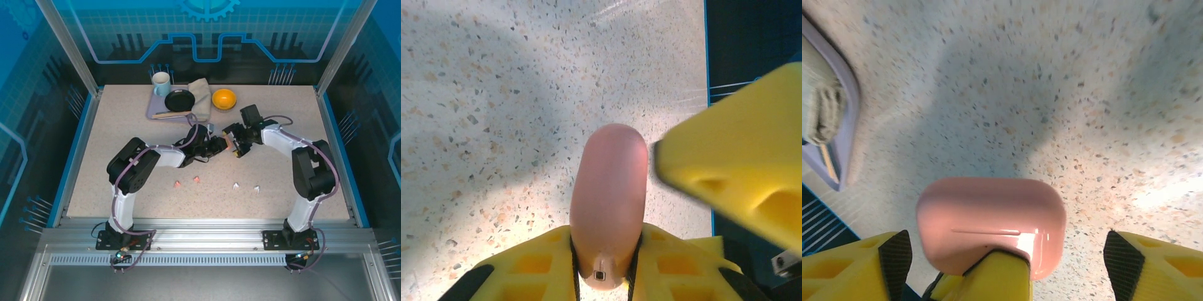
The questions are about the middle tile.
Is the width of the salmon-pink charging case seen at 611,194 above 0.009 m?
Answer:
yes
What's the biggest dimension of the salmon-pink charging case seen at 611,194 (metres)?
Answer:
0.053 m
